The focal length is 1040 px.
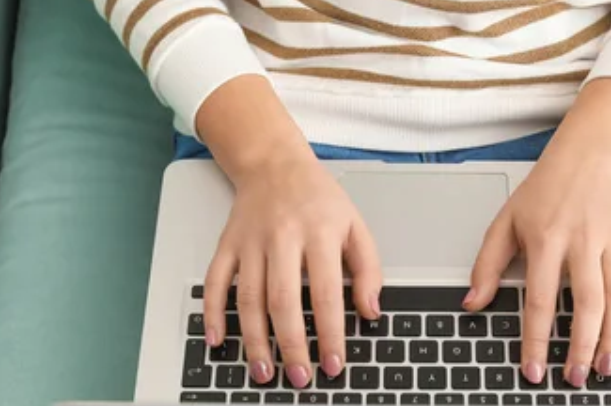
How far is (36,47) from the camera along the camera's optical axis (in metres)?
1.11

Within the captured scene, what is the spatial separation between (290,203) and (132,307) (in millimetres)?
253

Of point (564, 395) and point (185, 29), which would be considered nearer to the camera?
point (564, 395)

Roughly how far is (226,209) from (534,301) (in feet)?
0.84

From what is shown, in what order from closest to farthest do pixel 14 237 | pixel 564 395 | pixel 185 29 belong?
pixel 564 395 < pixel 185 29 < pixel 14 237

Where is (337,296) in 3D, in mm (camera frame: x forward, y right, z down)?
(708, 22, 63)

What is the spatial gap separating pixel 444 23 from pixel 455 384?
1.02 feet

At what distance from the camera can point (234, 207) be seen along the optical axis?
77cm

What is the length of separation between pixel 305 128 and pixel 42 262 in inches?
11.1

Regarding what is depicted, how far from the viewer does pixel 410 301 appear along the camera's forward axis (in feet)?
2.39

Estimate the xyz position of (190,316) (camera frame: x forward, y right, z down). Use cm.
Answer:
(75, -8, 8)

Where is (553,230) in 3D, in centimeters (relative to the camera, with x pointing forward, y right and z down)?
(71, 17, 2)

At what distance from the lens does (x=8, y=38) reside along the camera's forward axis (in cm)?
115

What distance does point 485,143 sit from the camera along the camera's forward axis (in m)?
0.85

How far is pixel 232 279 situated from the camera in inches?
29.3

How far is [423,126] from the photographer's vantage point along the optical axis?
2.78 ft

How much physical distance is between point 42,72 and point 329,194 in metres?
0.47

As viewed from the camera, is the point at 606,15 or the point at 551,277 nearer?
the point at 551,277

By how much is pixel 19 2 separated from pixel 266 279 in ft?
1.93

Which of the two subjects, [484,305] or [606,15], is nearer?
[484,305]

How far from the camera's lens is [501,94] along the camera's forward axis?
836mm

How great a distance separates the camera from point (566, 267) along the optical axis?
28.5 inches

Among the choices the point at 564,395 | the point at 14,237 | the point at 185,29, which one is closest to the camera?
the point at 564,395
